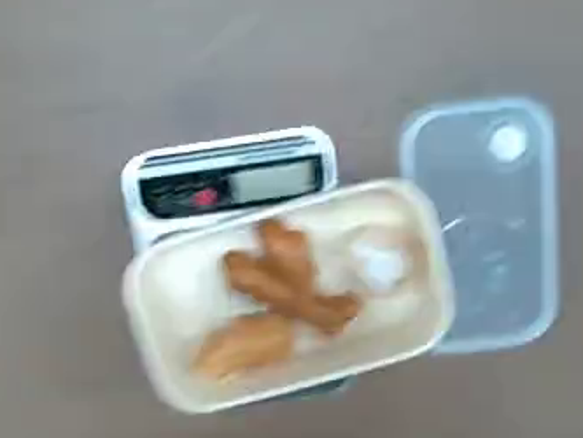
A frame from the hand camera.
How far back from the lens is the scale at x=226, y=176 in centimeters? Roughly is fine.
49 centimeters

Which is more close to camera, point x=366, y=437 or the cream tray at x=167, y=305?
the cream tray at x=167, y=305

What is the distance between the camera and point x=317, y=275 in centimeters? Roughly is fine.
48 centimeters

How far does the camera sit from point x=104, y=41 in centimeters? Roughly is fine.
48 centimeters

Depth reading at point x=372, y=303 in centimeters? Roughly is fine.
48 centimeters

